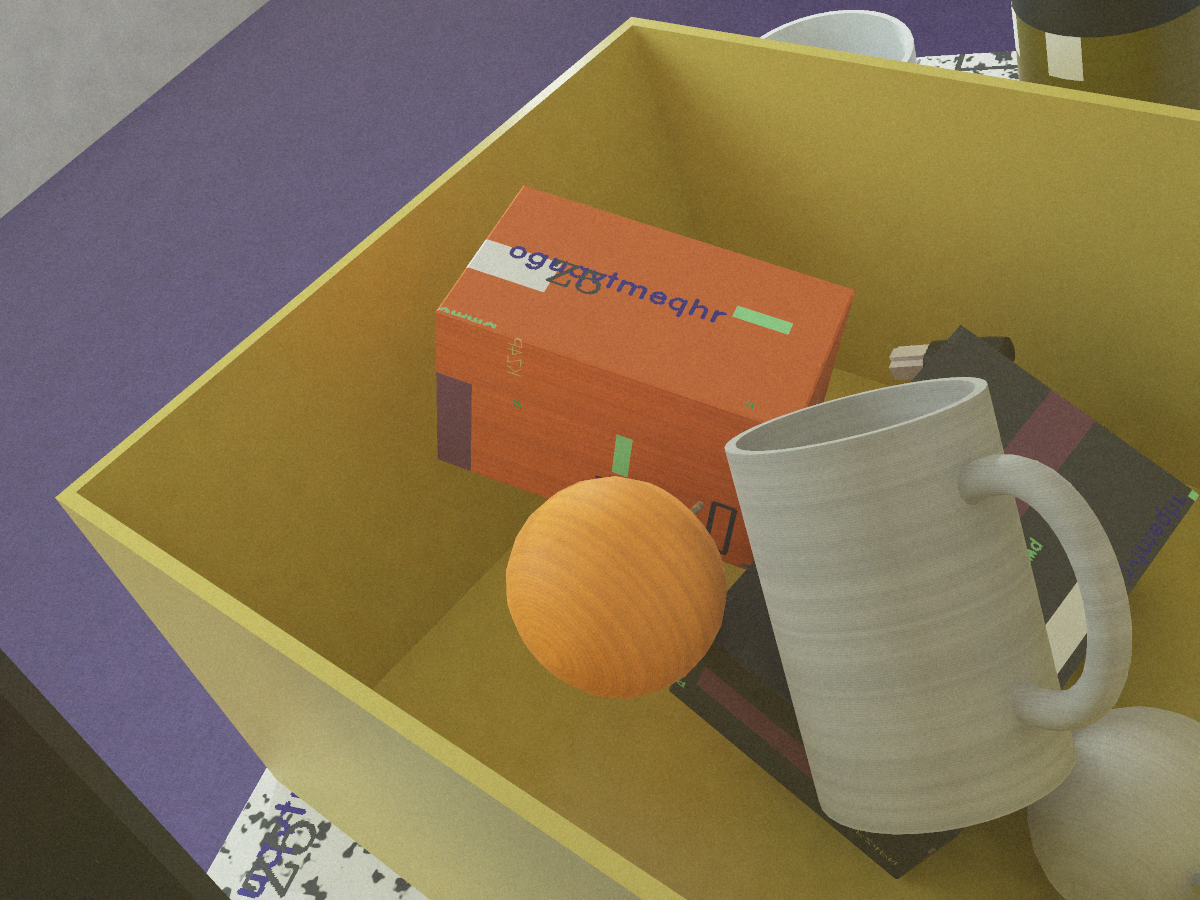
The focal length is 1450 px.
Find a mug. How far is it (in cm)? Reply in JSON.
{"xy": [923, 604], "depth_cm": 35.8}
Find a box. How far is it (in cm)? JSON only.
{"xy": [624, 356], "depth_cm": 45.6}
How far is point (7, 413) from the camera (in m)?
2.389
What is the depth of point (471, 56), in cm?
282.4
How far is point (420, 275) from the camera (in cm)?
55.3
